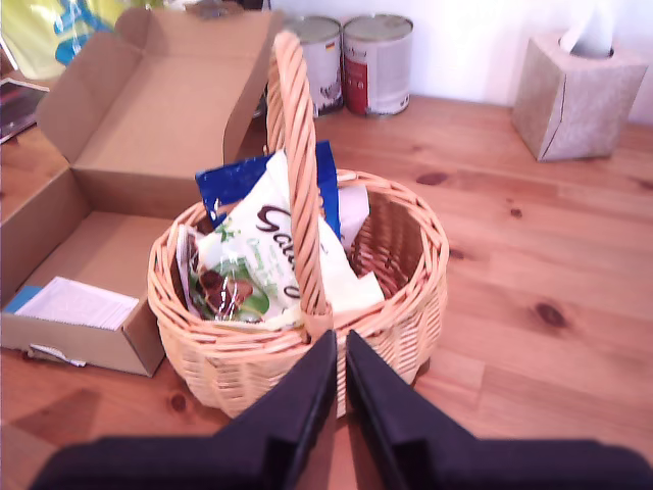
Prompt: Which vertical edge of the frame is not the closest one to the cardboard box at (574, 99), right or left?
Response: left

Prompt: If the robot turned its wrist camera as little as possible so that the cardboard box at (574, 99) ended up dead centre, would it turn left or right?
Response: right

